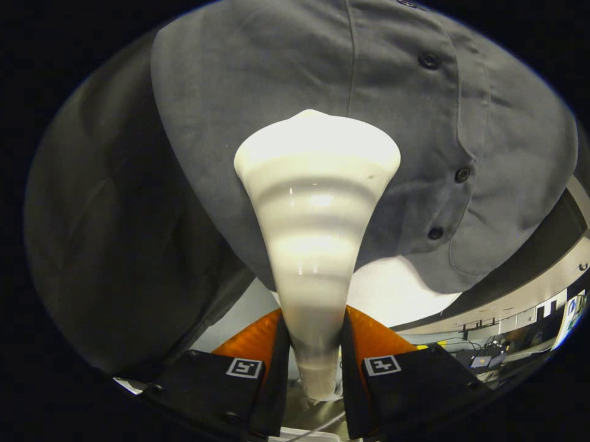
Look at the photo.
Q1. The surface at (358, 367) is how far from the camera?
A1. About 6 cm

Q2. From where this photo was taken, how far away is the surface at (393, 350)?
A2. About 7 cm

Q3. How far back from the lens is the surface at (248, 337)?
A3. About 9 cm

